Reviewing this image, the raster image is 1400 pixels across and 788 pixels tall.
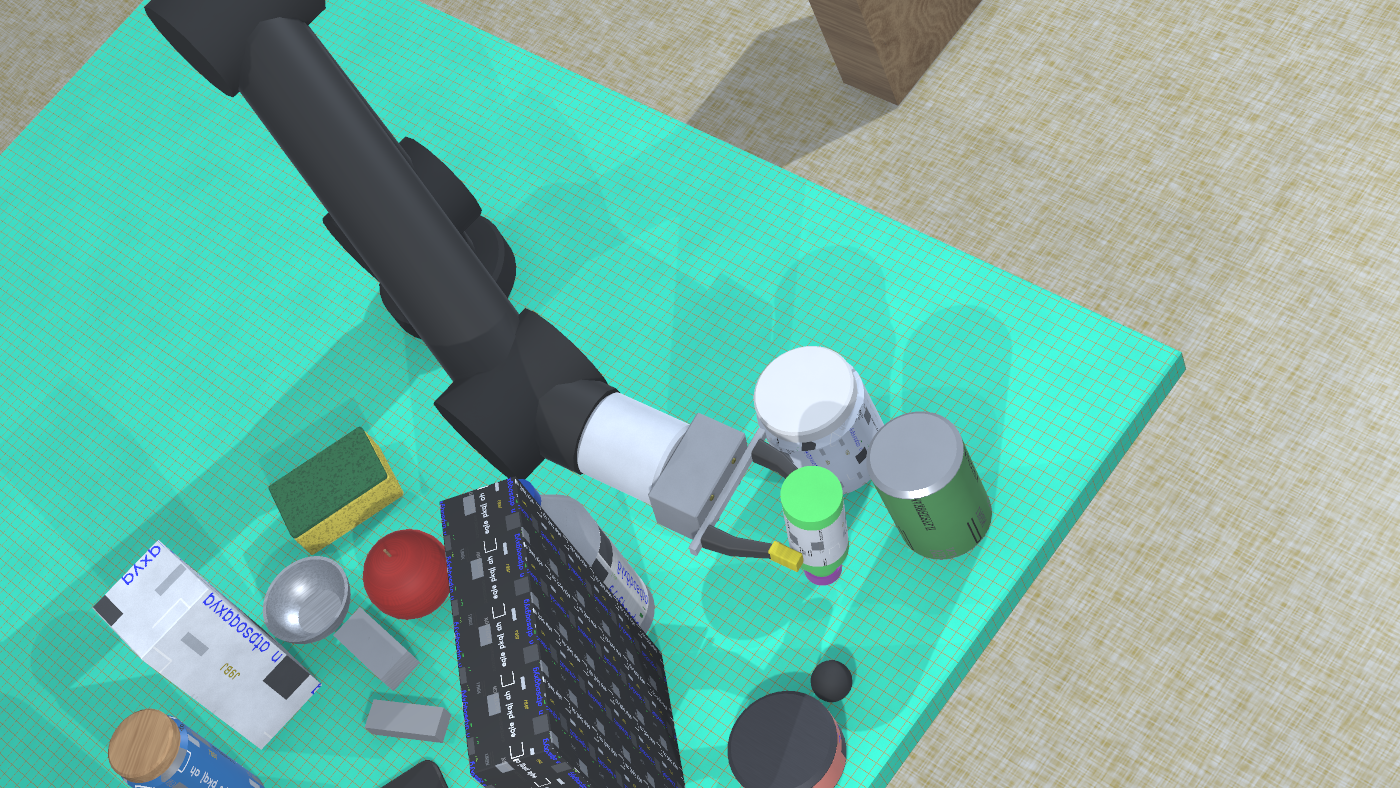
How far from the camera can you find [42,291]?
2.105 metres

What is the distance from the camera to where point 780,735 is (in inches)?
61.07

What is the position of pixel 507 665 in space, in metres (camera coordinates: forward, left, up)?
(1.345, 0.124, -0.175)

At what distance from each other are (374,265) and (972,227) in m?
1.361

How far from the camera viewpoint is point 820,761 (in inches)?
60.24

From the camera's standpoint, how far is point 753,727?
1.562 meters

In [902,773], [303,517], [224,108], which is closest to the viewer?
[303,517]

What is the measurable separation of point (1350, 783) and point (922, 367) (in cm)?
89.4

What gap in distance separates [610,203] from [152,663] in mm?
602

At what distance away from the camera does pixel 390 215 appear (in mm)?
1608

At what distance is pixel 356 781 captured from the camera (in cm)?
169.1

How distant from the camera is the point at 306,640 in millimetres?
1742

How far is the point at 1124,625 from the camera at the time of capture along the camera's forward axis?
2.464 meters

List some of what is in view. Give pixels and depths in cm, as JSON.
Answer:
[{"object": "block", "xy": [408, 721], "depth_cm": 168.6}, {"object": "box", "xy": [549, 656], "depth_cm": 136.0}]

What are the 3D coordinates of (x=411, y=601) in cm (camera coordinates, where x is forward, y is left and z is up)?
(170.5, 23.5, -16.9)

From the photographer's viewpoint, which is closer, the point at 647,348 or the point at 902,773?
the point at 647,348

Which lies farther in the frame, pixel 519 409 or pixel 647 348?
pixel 647 348

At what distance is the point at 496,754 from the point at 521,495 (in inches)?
7.47
